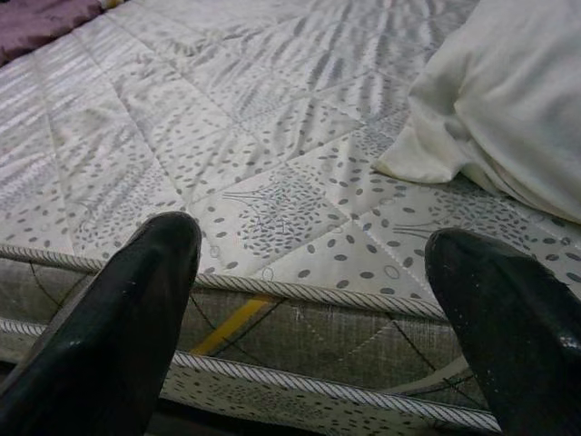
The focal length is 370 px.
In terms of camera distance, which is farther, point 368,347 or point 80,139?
point 80,139

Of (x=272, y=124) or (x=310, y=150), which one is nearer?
(x=310, y=150)

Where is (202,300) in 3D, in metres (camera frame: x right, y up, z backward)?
(-0.064, -0.061, -0.270)

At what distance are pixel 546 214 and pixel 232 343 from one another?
247 millimetres

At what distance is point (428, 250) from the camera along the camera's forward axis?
104 millimetres

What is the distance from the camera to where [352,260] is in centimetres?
25.6

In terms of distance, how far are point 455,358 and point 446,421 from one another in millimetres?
55

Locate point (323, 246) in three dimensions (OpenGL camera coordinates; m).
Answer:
(0.025, -0.022, -0.269)

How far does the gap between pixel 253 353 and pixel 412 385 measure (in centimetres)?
11.2

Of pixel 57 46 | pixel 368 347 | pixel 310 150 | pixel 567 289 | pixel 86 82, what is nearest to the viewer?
pixel 567 289

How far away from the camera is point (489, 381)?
7.5cm

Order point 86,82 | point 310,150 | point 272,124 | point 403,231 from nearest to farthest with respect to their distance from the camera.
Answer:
point 403,231 < point 310,150 < point 272,124 < point 86,82

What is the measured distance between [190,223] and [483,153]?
24.2 centimetres

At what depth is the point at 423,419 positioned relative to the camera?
0.830ft

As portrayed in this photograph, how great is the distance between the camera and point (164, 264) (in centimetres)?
7.5

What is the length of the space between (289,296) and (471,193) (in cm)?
16.6

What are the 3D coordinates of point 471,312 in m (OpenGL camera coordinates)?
(0.040, -0.021, -0.080)

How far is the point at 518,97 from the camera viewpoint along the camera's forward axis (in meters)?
0.231

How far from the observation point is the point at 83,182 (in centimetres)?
38.4

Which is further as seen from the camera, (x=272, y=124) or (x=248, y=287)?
(x=272, y=124)

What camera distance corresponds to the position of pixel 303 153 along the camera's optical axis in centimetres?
35.8

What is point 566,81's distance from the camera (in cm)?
20.9

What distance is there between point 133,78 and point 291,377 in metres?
0.522
